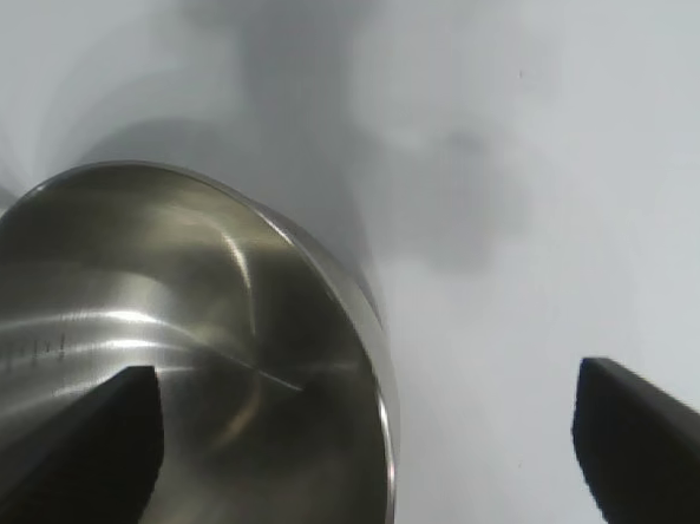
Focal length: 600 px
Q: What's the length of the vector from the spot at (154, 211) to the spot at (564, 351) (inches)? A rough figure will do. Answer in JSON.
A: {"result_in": 7}
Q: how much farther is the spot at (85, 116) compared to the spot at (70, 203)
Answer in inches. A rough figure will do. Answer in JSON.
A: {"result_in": 4}
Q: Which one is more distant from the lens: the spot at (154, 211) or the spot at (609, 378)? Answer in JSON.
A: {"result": "spot at (154, 211)"}
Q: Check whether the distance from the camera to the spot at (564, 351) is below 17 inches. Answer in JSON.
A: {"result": true}
